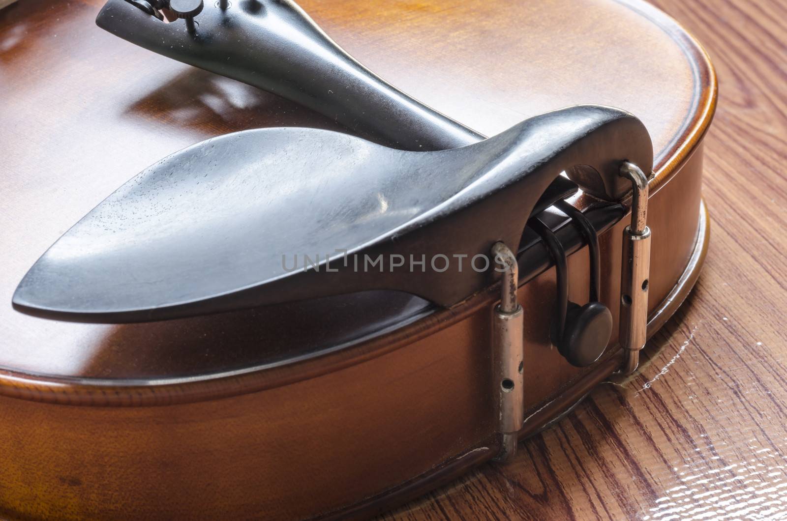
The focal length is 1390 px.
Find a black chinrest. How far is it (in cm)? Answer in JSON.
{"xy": [316, 214], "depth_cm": 26.1}
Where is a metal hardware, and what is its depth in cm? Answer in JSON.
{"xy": [507, 354], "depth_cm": 27.2}
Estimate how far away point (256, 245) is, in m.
0.256
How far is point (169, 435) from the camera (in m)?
0.262
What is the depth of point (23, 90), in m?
0.360
